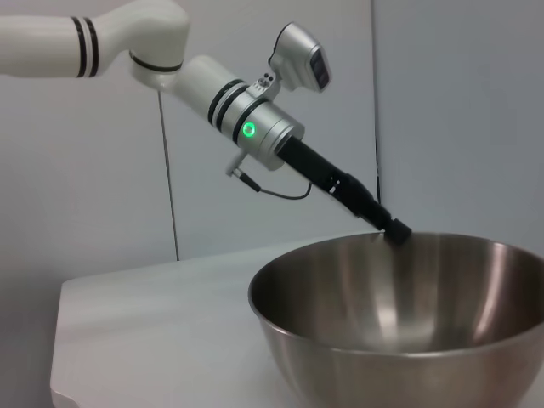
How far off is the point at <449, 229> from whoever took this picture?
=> 854 millimeters
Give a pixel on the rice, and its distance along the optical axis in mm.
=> The camera can't see the rice from here.
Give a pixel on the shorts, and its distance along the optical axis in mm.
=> No shorts in view, so I can't say.
